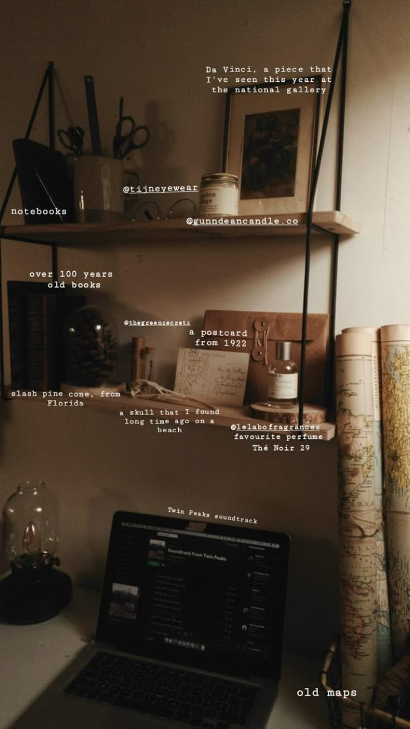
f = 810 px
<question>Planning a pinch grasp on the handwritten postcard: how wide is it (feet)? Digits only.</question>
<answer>0.4</answer>
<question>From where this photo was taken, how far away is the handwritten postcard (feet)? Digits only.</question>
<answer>5.1</answer>
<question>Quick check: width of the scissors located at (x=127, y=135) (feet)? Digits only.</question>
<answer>0.2</answer>
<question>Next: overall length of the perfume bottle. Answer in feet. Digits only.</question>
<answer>0.4</answer>
